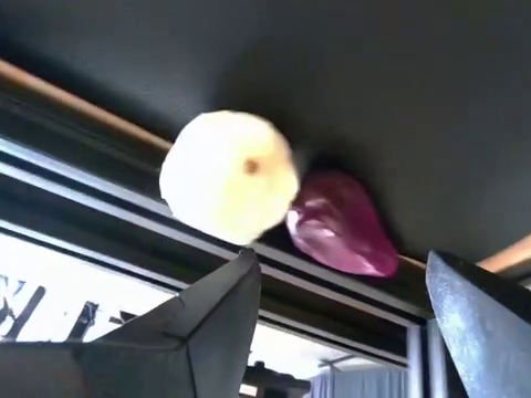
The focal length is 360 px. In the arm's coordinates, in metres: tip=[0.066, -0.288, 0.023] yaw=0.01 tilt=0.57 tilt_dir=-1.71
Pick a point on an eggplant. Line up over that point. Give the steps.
Eggplant: pixel (342, 226)
Where the gripper would land: (348, 200)
Gap right in the picture: about -0.001 m
Gap up in the picture: about -0.006 m
Picture right, in the arm's axes = (cos(yaw), sin(yaw)) = (cos(0.01), sin(0.01)) = (1.000, 0.010)
Picture up, in the arm's axes = (-sin(yaw), cos(yaw)) = (-0.010, 1.000)
Move = gap right * picture right + gap up * picture up = -0.001 * (1.000, 0.010) + (-0.006) * (-0.010, 1.000) = (-0.001, -0.006) m
New position = tip + move = (0.066, -0.288) + (-0.001, -0.006) = (0.065, -0.294) m
Distance to move = sqrt((-0.001)^2 + (-0.006)^2) = 0.006 m
Lined up to begin with (within 0.02 m)? 0.006 < 0.02, so yes
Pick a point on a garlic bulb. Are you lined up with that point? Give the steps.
Garlic bulb: pixel (228, 175)
Where the gripper would land: (348, 200)
Gap right in the picture: about -0.036 m
Gap up in the picture: about 0.022 m
Picture right, in the arm's axes = (cos(yaw), sin(yaw)) = (cos(0.01), sin(0.01)) = (1.000, 0.010)
Picture up, in the arm's axes = (-sin(yaw), cos(yaw)) = (-0.010, 1.000)
Move = gap right * picture right + gap up * picture up = -0.036 * (1.000, 0.010) + 0.022 * (-0.010, 1.000) = (-0.036, 0.022) m
New position = tip + move = (0.066, -0.288) + (-0.036, 0.022) = (0.030, -0.266) m
Distance to move = sqrt((-0.036)^2 + 0.022^2) = 0.042 m
Lined up (within 0.02 m)? 0.042 >= 0.02, so no
